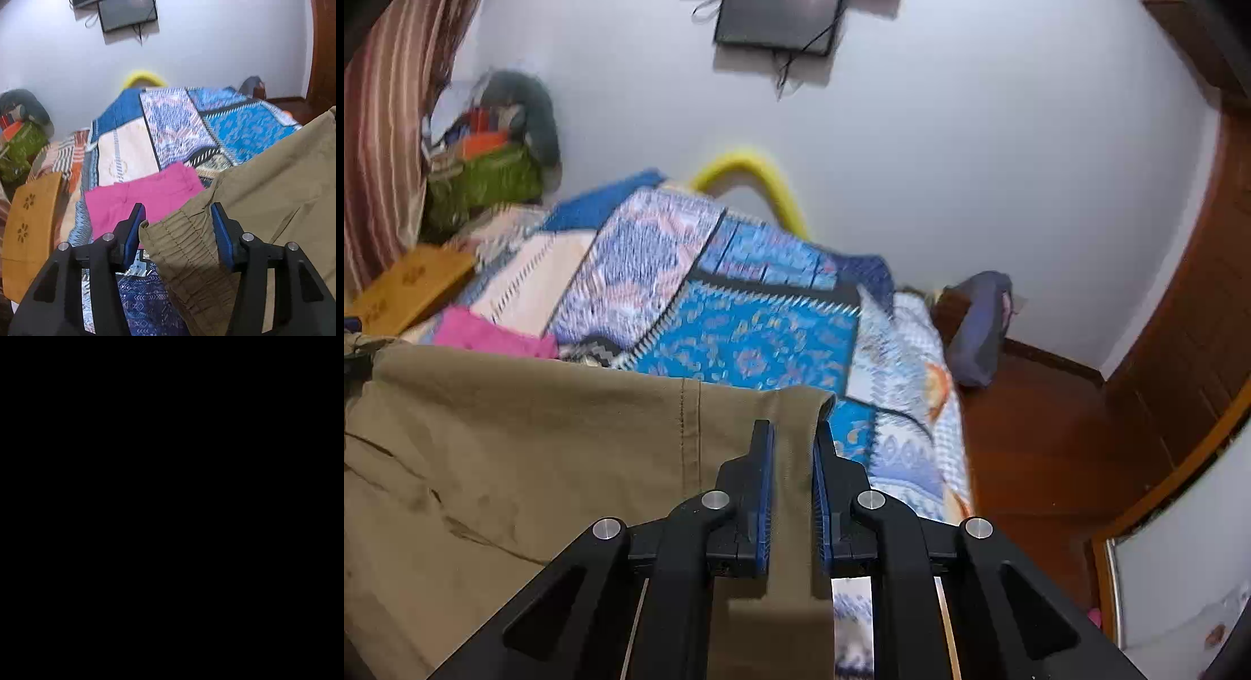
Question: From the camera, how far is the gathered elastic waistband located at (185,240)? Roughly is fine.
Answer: 10 cm.

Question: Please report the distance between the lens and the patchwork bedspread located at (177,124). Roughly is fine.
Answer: 45 cm.

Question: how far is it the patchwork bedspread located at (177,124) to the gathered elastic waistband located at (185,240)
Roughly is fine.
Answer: 39 cm.

